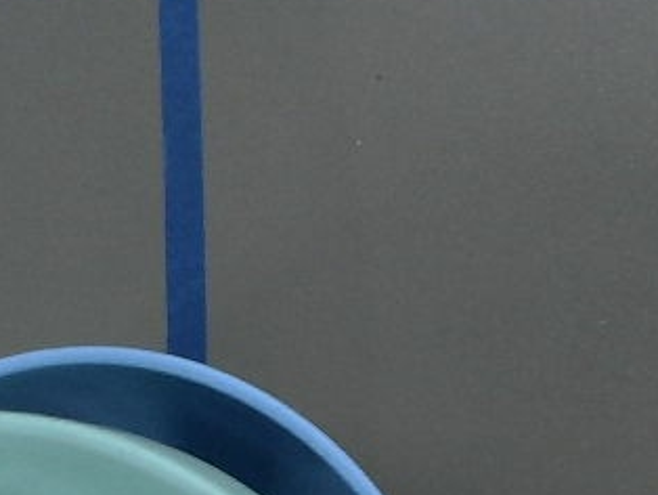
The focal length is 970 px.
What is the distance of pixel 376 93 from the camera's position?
22.9 centimetres

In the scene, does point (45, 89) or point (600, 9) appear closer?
point (600, 9)

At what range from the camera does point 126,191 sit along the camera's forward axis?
0.779ft

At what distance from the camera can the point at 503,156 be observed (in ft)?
0.731

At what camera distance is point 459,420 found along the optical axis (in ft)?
0.718

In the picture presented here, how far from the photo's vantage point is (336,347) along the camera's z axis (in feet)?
0.739

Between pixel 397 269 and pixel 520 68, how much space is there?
54 mm

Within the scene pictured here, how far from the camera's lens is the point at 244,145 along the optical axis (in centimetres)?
23.4

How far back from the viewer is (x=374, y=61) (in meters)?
0.230

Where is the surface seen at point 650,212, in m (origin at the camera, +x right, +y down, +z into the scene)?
(0.072, -0.008, 0.216)

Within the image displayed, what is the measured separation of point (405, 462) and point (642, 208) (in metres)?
0.079

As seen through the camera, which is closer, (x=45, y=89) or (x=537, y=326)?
(x=537, y=326)

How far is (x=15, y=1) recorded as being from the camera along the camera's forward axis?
0.810 feet

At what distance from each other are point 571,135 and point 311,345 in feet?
0.252

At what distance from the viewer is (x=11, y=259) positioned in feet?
0.791

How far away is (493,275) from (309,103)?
0.060 m

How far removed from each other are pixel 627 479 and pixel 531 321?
0.041 meters

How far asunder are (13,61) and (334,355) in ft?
0.358

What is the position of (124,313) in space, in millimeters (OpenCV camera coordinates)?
(-49, 16, 235)

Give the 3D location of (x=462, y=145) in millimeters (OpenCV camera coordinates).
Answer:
(31, -23, 225)

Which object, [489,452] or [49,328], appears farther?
[49,328]
